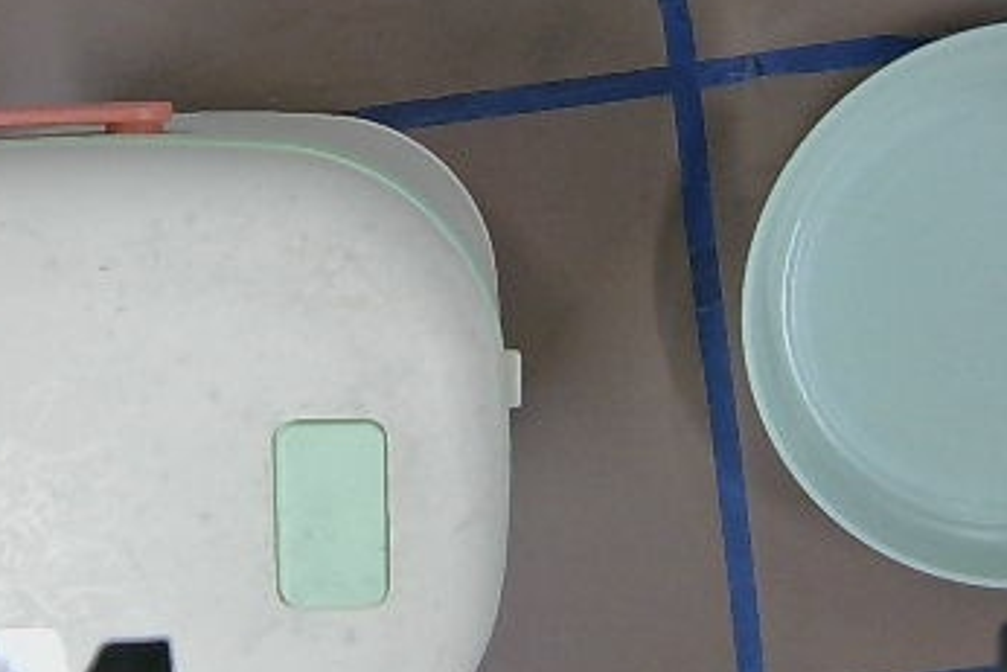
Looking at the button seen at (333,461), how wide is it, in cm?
2.5
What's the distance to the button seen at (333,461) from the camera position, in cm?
30.7
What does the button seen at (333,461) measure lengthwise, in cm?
4.4
